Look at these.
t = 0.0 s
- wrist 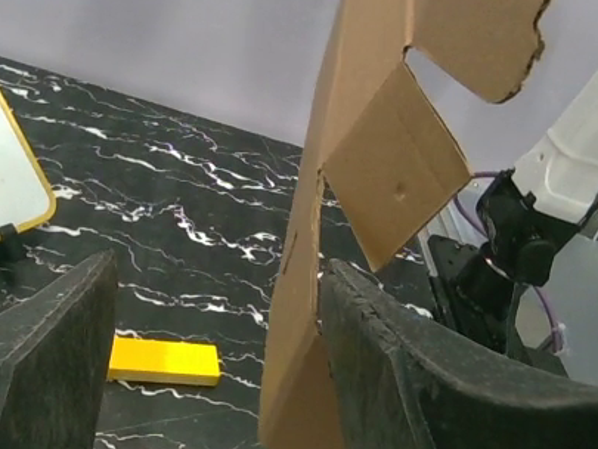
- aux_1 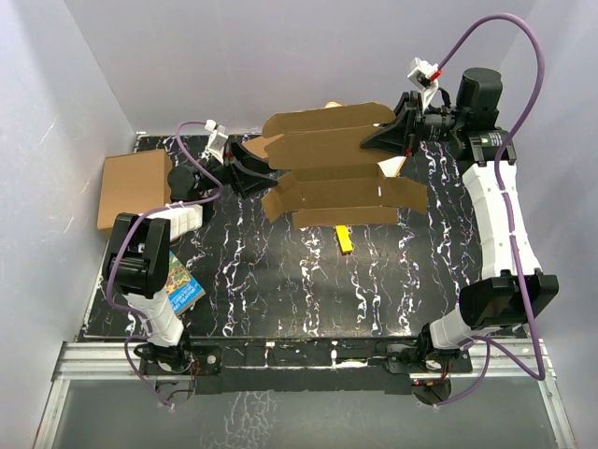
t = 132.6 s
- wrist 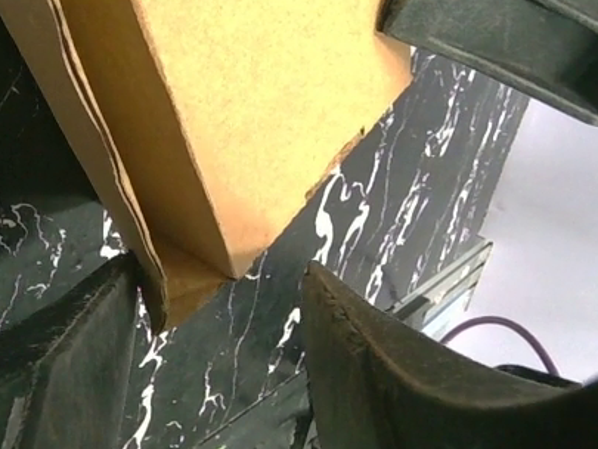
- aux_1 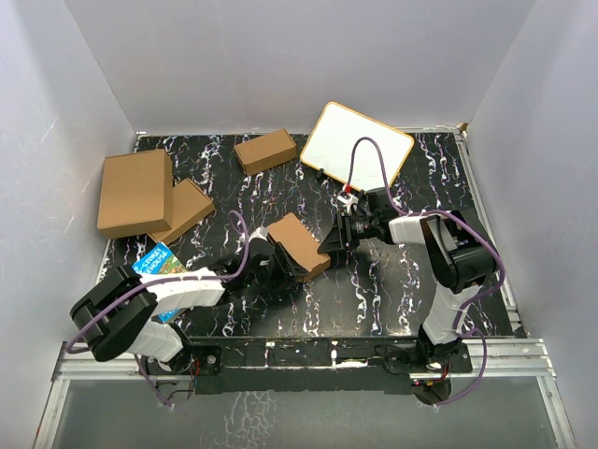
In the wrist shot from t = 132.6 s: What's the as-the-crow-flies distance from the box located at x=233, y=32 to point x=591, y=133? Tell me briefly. It's about 60.9 cm.
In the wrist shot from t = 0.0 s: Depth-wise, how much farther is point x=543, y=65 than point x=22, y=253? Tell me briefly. Around 37.4 cm, I think.
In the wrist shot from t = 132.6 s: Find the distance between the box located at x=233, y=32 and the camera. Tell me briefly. Maybe 10.4 cm.
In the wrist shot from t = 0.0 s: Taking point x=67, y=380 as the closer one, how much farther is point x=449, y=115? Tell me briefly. Estimated 75.5 cm.
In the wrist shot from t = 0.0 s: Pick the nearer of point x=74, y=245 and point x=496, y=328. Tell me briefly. Point x=74, y=245, it seems.
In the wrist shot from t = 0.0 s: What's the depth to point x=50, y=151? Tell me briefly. About 59.0 cm from the camera.
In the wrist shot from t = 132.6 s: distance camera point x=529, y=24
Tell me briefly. Approximately 16.7 cm.
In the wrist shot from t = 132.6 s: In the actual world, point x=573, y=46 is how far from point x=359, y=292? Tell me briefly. About 24.8 cm apart.
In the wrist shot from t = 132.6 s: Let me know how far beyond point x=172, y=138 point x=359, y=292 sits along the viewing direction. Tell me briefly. Something like 29.4 cm.
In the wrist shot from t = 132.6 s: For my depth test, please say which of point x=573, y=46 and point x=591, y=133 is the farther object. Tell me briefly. point x=591, y=133
